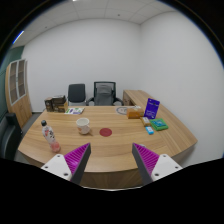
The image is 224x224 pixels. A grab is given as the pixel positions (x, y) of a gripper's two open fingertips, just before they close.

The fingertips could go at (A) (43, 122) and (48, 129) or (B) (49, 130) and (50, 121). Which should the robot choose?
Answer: A

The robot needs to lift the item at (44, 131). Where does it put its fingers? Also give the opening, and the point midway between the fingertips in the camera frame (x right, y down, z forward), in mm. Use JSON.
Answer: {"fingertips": [[40, 129], [50, 124]], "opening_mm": 62, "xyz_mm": [-335, 77, 336]}

